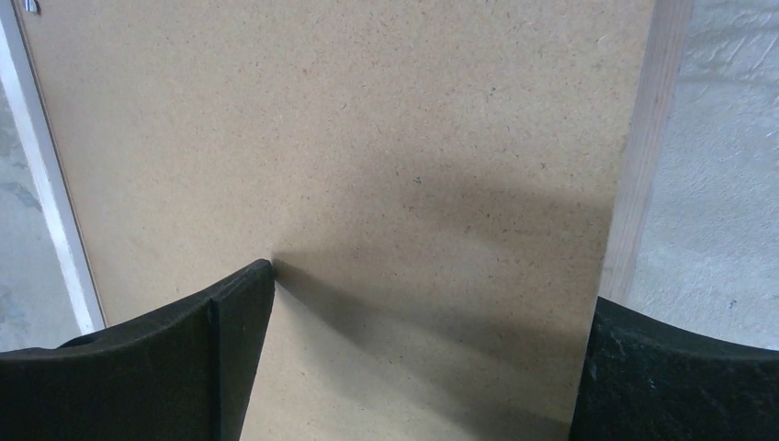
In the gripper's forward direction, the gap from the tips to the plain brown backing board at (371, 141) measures 0.8 cm.
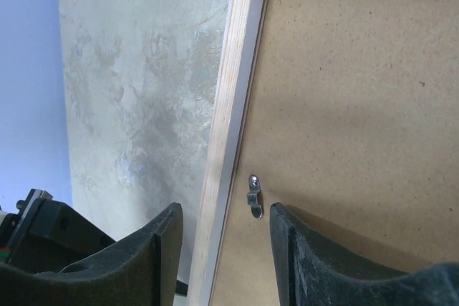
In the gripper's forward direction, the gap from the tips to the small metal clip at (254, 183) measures 2.2 cm.
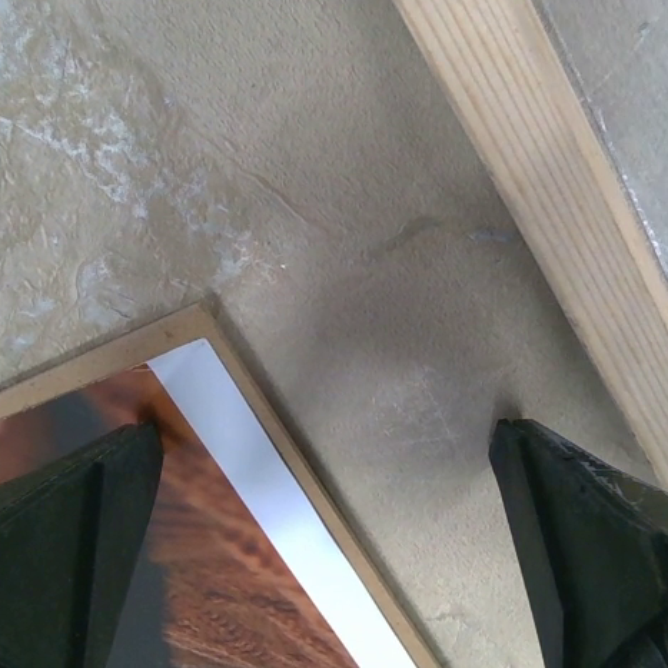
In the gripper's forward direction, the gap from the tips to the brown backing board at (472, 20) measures 2.8 cm.
